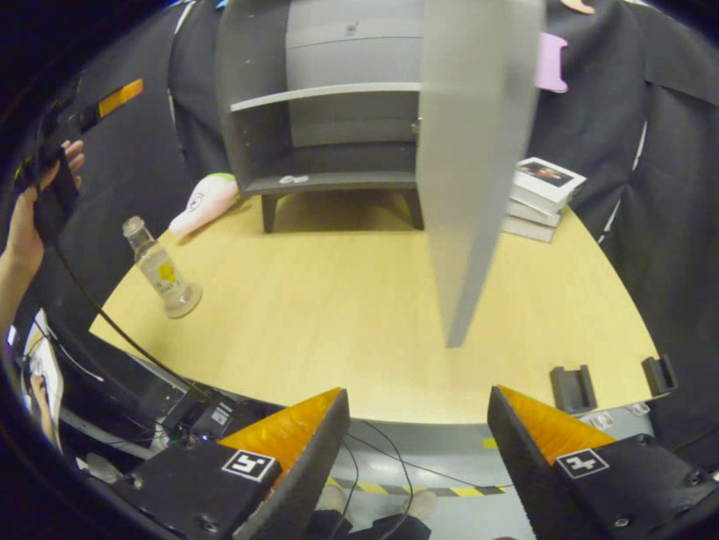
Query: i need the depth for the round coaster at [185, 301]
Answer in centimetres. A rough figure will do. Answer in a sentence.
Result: The round coaster at [185, 301] sits about 43cm away.
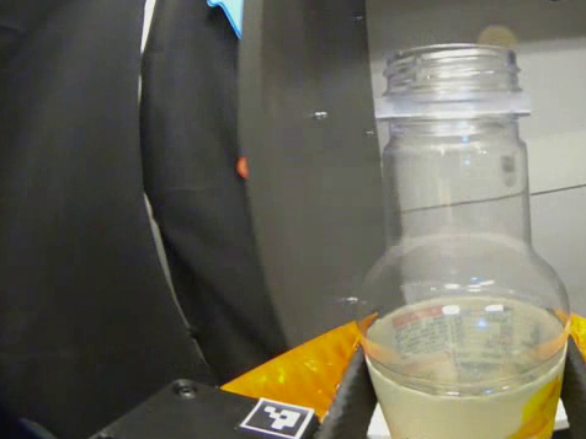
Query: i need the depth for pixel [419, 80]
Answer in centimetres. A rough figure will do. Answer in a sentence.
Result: Pixel [419, 80] sits about 8cm away.
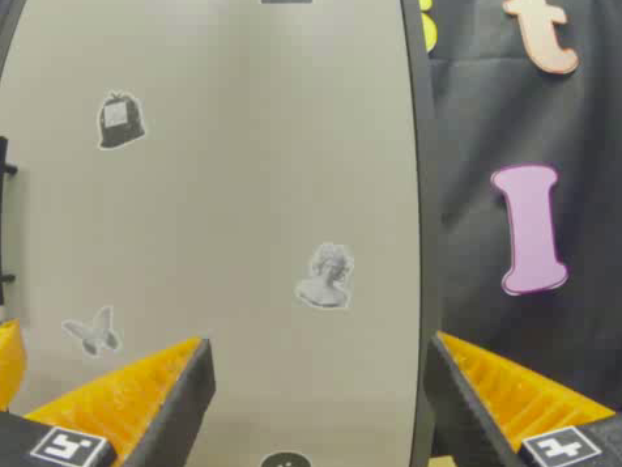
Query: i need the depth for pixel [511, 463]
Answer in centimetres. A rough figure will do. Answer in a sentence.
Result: Pixel [511, 463] sits about 7cm away.
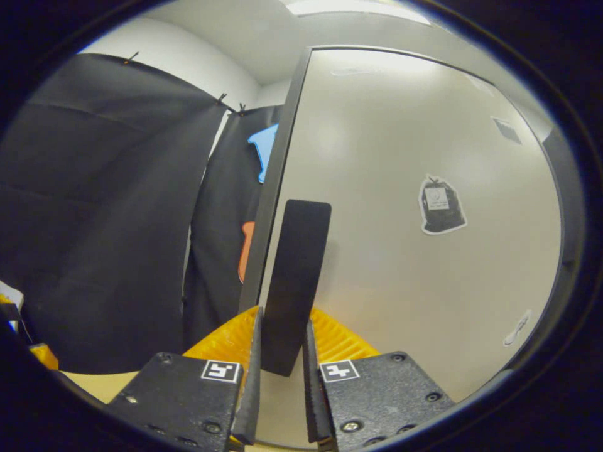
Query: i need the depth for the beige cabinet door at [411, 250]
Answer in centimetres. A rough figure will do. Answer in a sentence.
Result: The beige cabinet door at [411, 250] sits about 14cm away.
